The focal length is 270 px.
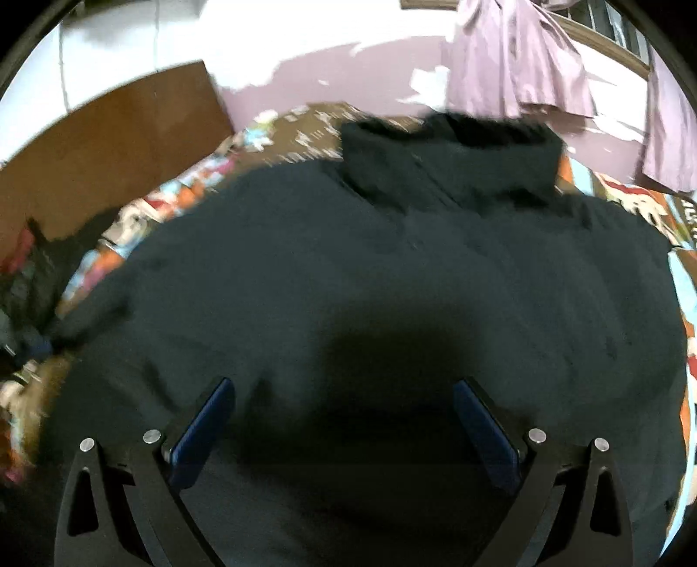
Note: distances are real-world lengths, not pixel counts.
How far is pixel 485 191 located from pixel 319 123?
0.516 meters

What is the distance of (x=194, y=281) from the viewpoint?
200mm

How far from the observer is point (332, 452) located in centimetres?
11.6

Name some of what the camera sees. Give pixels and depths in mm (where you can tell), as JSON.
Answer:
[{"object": "black jacket", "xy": [392, 284], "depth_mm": 187}, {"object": "purple curtain", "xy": [514, 57]}]

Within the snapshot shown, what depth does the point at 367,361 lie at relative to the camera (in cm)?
14.8

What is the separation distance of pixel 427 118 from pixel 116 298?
36.4cm

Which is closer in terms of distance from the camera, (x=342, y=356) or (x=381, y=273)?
(x=342, y=356)

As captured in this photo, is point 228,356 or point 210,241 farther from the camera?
point 210,241

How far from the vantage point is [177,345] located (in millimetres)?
165

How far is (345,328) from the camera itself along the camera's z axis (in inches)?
6.45

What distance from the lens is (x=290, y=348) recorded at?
0.522 ft

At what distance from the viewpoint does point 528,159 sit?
0.568 ft

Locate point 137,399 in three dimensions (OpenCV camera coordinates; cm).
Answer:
(-14.1, 6.5, 13.2)

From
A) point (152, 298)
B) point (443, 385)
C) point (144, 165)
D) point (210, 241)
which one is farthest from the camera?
point (144, 165)

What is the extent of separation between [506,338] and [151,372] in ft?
0.768

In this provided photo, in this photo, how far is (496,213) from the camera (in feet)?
0.693

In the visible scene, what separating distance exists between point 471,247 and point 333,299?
12.0 centimetres

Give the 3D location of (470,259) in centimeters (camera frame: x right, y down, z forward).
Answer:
(9.6, -3.4, 19.0)
